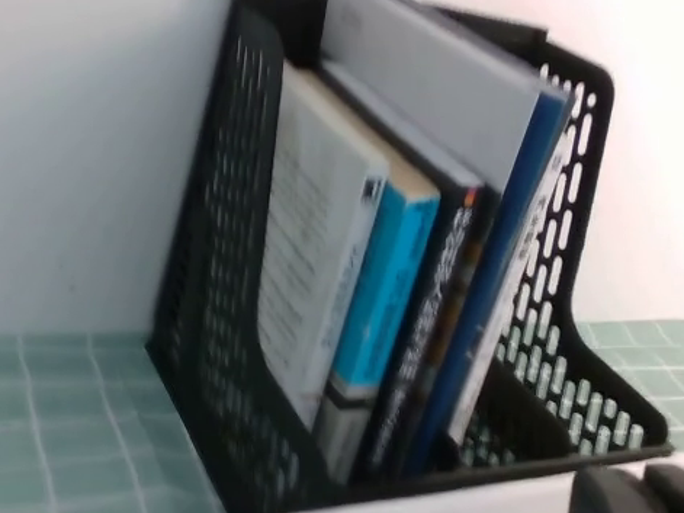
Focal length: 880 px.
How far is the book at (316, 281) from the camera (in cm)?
44.8
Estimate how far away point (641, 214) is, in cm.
79.6
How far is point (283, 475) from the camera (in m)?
0.467
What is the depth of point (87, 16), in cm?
51.6
